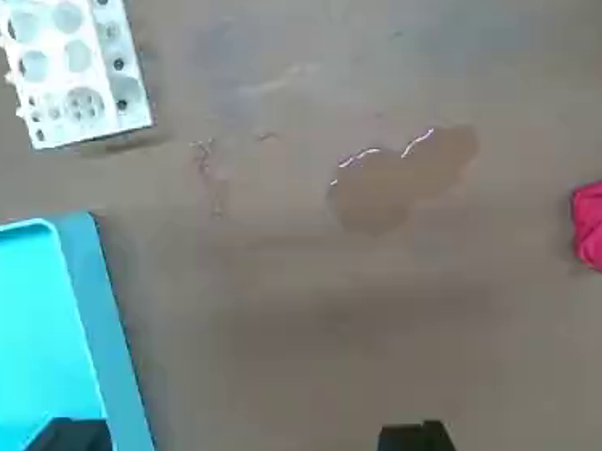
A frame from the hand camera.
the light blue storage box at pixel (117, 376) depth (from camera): 55 cm
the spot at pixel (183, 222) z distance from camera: 57 cm
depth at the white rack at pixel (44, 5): 45 cm
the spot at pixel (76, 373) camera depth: 60 cm
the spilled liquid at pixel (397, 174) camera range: 56 cm
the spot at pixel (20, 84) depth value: 46 cm
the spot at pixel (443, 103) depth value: 55 cm
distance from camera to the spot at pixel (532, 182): 56 cm
